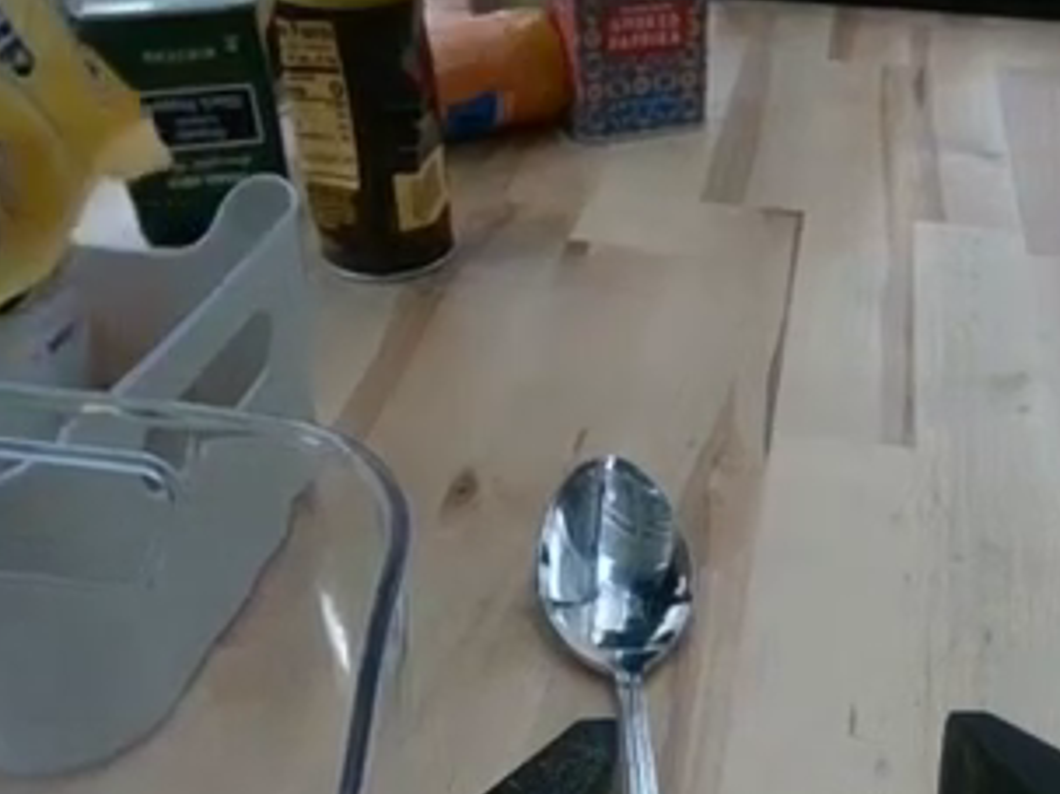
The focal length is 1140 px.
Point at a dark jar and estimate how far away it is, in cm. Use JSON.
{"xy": [355, 106], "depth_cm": 37.0}
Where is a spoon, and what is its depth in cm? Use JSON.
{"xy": [617, 589], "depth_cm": 27.0}
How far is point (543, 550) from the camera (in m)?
0.28
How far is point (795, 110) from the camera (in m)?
0.53
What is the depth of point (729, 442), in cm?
33.9
